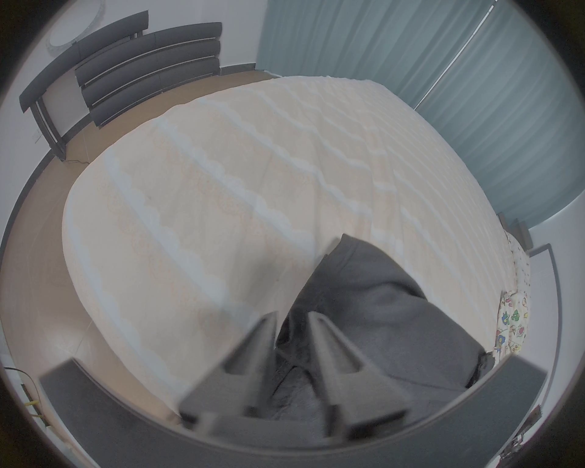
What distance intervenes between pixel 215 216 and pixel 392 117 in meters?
0.591

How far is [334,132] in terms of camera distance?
0.719 ft

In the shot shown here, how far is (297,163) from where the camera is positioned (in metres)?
0.171

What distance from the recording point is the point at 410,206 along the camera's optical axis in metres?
0.203

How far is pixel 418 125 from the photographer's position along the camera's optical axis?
0.489 meters

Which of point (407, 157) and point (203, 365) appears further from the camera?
point (407, 157)

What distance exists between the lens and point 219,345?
89mm

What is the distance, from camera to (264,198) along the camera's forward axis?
0.142m

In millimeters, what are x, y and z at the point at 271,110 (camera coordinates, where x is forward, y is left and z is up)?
(198, 29, 185)

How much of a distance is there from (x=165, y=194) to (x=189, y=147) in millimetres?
62

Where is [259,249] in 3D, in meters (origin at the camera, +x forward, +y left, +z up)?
(0.123, 0.025, -0.012)

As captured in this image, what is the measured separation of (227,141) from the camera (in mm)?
155

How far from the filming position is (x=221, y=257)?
0.366ft

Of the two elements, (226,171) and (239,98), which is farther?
(239,98)

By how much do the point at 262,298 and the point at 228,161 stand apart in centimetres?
13.4

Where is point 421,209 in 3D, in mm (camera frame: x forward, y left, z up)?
(211, -211, 40)

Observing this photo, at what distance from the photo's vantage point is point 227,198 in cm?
13.2

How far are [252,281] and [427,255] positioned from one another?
0.741 feet

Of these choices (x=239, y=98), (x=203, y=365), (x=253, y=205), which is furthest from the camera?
(x=239, y=98)

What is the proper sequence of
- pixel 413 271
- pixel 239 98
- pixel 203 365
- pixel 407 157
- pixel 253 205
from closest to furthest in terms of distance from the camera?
pixel 203 365 < pixel 253 205 < pixel 413 271 < pixel 239 98 < pixel 407 157

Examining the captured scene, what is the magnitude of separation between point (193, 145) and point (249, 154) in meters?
0.062

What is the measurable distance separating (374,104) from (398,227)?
1.574 feet

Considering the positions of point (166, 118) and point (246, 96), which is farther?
point (246, 96)
